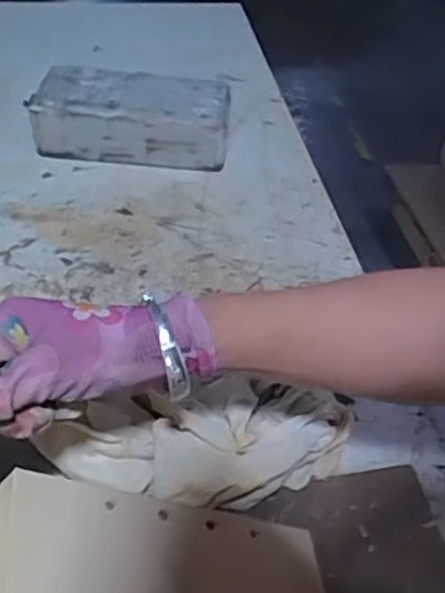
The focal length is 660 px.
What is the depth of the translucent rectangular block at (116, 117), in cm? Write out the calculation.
Edge pixels: (26, 107), (229, 127)
True size: about 22.6 cm
Size in the image = sqrt((229 - 26)^2 + (127 - 107)^2) = 204 px
Distance from the camera = focal length * true size / size in the image = 660 * 22.6 / 204 = 73.1 cm
